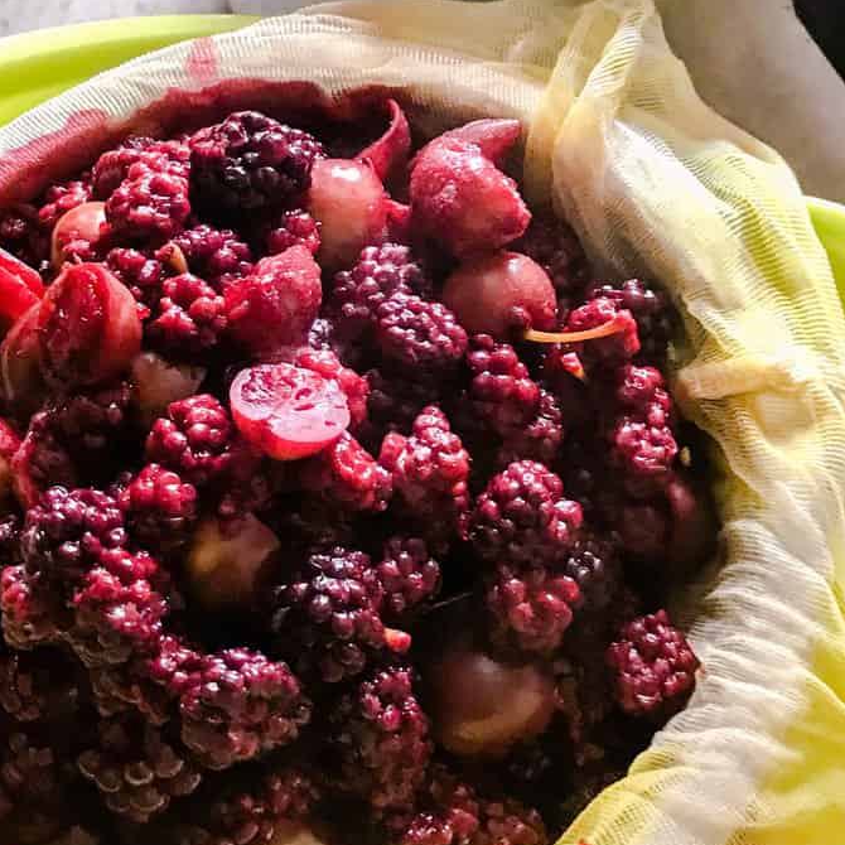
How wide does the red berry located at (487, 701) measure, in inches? 0.9 inches
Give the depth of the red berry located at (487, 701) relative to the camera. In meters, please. 0.431 meters
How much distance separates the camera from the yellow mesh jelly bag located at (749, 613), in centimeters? 45.1 centimeters
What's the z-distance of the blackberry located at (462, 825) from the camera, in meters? 0.434 meters
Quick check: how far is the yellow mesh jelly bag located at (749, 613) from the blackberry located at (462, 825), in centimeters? 6.7 centimeters
